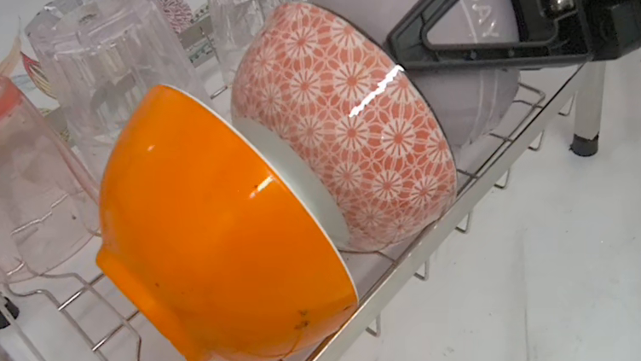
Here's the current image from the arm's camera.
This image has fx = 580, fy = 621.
[request] Am I right that the orange bowl @ (x=222, y=260) is wider than 3 cm?
[reply] yep
[request] Can you tell me whether the pink-patterned bowl @ (x=319, y=83) or the orange bowl @ (x=222, y=260) is closer to the camera?
[reply] the orange bowl
[request] Before I go further, how long is the orange bowl @ (x=222, y=260)?
[reply] ~9.8 cm
